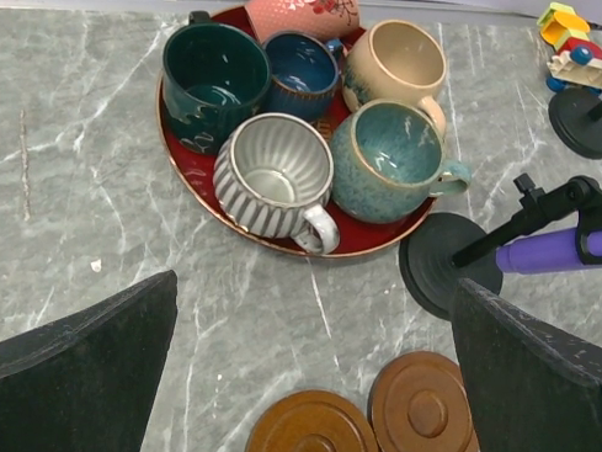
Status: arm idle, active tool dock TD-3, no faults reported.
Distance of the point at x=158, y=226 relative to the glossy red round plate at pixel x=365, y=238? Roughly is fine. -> About 19 centimetres
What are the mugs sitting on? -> A round red tray
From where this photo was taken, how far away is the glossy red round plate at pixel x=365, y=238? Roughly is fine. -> About 47 centimetres
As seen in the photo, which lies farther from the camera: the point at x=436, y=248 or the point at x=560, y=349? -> The point at x=436, y=248
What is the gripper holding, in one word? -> Nothing
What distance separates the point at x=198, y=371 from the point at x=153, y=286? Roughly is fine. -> About 28 centimetres
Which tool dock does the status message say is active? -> TD-3
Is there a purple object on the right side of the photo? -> Yes, there is
